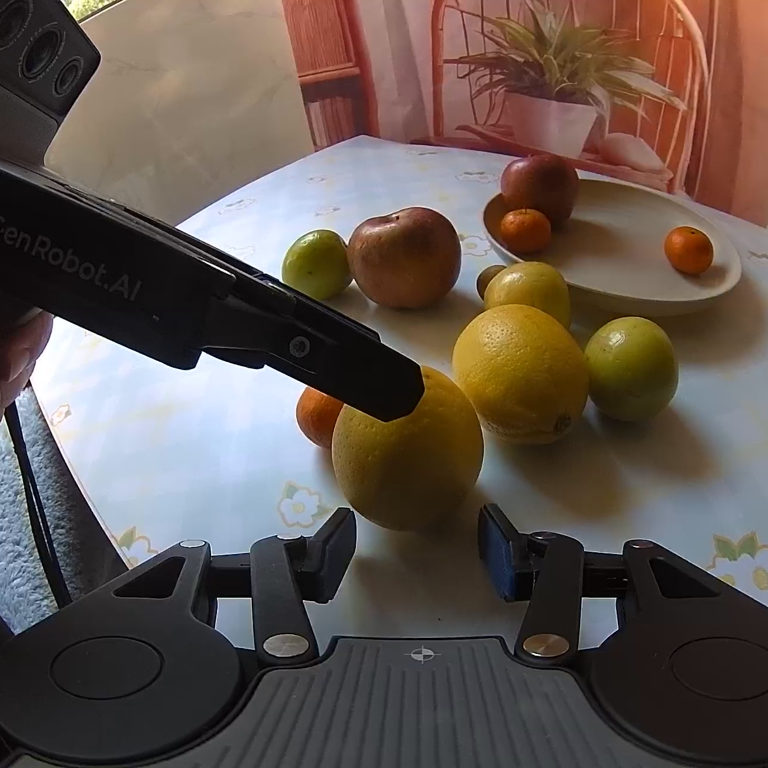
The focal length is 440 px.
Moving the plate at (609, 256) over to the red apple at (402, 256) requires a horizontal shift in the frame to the left.
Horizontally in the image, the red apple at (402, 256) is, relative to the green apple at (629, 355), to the left.
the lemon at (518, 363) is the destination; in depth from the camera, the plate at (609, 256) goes closer
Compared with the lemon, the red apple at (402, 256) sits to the left in the photo.
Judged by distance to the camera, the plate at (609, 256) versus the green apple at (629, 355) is farther.
